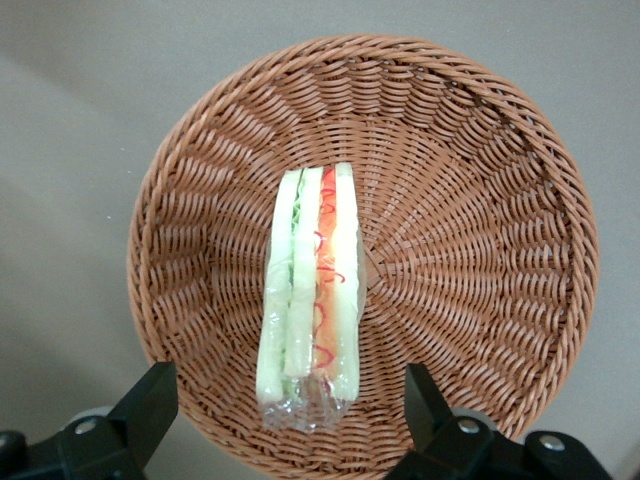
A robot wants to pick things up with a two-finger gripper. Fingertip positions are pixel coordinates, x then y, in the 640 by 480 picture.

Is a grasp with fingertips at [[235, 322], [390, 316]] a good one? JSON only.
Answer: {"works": true}

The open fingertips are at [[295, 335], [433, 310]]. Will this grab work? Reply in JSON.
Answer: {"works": false, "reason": "finger_hits_object"}

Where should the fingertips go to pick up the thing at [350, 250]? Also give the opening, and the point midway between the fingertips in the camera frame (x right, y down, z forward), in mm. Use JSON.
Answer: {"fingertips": [[240, 312], [385, 313]], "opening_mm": 75, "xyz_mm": [-5, 35, 202]}

